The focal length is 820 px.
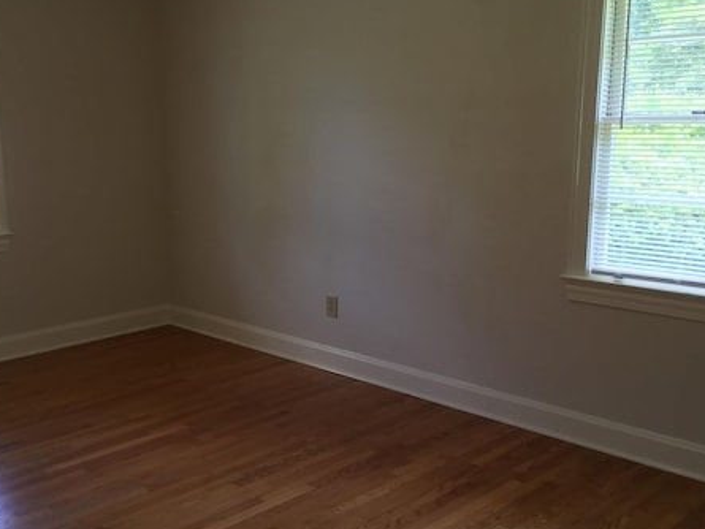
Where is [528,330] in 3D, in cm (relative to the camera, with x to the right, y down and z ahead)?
(82, 31, 389)

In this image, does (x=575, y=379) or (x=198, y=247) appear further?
(x=198, y=247)

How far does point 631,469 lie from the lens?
3.50 m

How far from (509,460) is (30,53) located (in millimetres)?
3539

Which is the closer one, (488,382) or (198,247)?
(488,382)

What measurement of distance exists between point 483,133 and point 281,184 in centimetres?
143

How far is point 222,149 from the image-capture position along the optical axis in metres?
5.20

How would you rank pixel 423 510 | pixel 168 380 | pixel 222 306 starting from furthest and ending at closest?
pixel 222 306
pixel 168 380
pixel 423 510

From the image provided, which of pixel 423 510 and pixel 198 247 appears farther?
pixel 198 247

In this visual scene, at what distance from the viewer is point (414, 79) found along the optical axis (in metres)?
4.13

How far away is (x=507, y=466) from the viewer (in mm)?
3515

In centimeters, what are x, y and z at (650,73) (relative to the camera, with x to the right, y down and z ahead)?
(119, -76, 340)

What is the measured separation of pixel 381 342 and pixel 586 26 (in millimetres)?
1925

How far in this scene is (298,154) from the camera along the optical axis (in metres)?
4.74

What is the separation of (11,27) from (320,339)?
2548 millimetres

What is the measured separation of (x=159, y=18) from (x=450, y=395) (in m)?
3.14

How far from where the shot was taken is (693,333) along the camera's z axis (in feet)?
11.2

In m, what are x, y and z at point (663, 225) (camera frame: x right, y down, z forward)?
(1.27, -0.16, 3.45)

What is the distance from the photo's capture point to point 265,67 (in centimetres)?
484

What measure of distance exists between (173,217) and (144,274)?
1.45 ft

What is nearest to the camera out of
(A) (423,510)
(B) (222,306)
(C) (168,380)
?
(A) (423,510)

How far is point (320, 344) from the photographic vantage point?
4.83 metres

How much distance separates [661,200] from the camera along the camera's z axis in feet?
11.3
